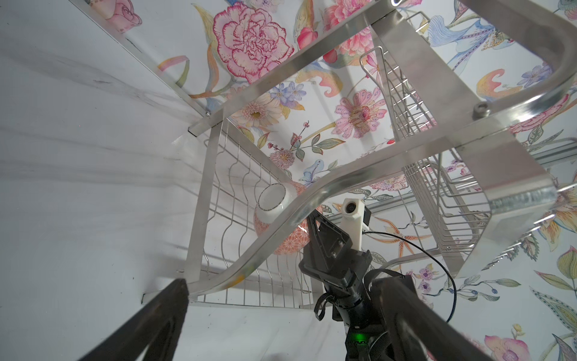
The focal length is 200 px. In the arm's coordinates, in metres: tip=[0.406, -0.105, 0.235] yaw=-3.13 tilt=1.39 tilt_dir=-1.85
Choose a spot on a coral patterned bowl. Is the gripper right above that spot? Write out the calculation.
Coral patterned bowl: at (277, 196)
Going straight down, the gripper lands at: (75, 333)
Gap right in the picture ≈ 0.100 m
Gap up in the picture ≈ 0.153 m
Picture right, in the arm's axes = (cos(yaw), sin(yaw)) = (cos(-3.13), sin(-3.13)) = (-1.000, -0.012)
Picture up, in the arm's axes = (-sin(yaw), cos(yaw)) = (0.012, -1.000)
Move = gap right × picture right + gap up × picture up = 0.100 × (-1.000, -0.012) + 0.153 × (0.012, -1.000) = (-0.098, -0.154) m
New position = tip + move = (0.406, -0.105) + (-0.098, -0.154) = (0.308, -0.259) m
Length of the move = √((-0.098)² + (-0.154)²) = 0.183 m
Lined up (within 0.02 m)? 0.183 ≥ 0.02, so no
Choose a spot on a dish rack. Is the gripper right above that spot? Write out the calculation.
Dish rack: at (241, 276)
Going straight down, the gripper lands at: (75, 333)
Gap right in the picture ≈ 0.053 m
Gap up in the picture ≈ 0.036 m
Picture right, in the arm's axes = (cos(yaw), sin(yaw)) = (cos(-3.13), sin(-3.13)) = (-1.000, -0.012)
Picture up, in the arm's axes = (-sin(yaw), cos(yaw)) = (0.012, -1.000)
Move = gap right × picture right + gap up × picture up = 0.053 × (-1.000, -0.012) + 0.036 × (0.012, -1.000) = (-0.053, -0.037) m
New position = tip + move = (0.406, -0.105) + (-0.053, -0.037) = (0.353, -0.142) m
Length of the move = √((-0.053)² + (-0.037)²) = 0.065 m
Lined up (within 0.02 m)? 0.065 ≥ 0.02, so no
